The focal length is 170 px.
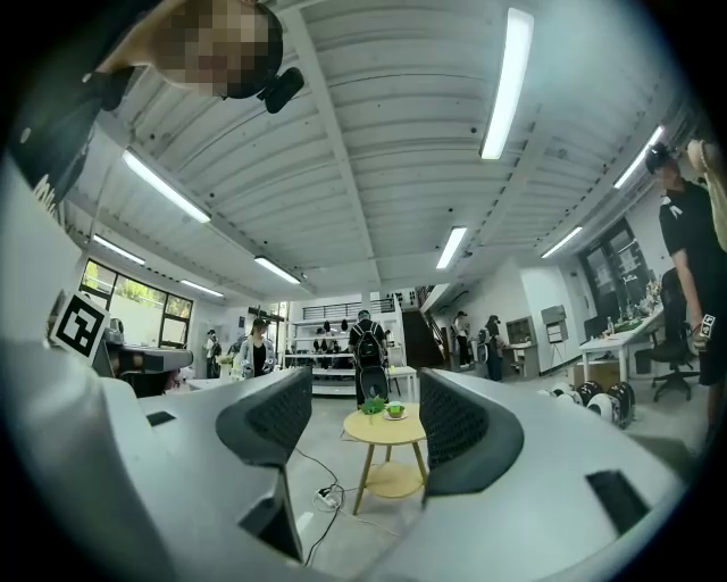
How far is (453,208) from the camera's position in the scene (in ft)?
7.080

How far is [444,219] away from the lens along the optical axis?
7.857 feet

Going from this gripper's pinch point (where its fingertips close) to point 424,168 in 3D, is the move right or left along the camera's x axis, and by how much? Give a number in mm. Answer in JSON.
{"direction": "right", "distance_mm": 681}

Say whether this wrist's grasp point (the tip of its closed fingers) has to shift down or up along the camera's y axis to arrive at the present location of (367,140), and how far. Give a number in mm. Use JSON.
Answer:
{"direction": "up", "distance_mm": 1405}

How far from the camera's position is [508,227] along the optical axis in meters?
2.460

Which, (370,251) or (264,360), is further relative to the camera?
(370,251)

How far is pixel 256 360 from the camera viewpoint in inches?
70.58

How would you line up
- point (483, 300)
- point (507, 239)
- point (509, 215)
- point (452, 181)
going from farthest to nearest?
point (483, 300) > point (507, 239) > point (509, 215) > point (452, 181)

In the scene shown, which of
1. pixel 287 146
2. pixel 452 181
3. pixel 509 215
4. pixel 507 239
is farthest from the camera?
pixel 507 239

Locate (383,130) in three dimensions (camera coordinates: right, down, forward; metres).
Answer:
(0.186, -1.397, 1.208)

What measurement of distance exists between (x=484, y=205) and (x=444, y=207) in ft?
2.071

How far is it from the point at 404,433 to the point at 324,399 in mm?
3385

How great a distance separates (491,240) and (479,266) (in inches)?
46.81

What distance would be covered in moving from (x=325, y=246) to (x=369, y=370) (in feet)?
6.857

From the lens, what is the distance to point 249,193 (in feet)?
5.510

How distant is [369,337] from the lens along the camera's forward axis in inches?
83.65

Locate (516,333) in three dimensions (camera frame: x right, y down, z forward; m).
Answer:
(3.536, 1.083, 3.083)

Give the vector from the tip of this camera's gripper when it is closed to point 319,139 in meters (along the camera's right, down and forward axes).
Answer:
(-0.381, -1.393, 1.142)

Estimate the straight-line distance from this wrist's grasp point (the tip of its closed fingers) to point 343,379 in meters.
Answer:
4.736

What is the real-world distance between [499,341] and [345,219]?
4.078 meters

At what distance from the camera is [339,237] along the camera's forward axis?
2689mm

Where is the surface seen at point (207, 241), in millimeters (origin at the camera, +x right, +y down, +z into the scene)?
(-2667, -774, 2295)

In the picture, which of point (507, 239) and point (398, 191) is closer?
point (398, 191)

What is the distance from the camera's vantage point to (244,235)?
2365 millimetres

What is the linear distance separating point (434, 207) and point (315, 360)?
4.111 metres

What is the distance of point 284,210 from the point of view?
6.690 feet
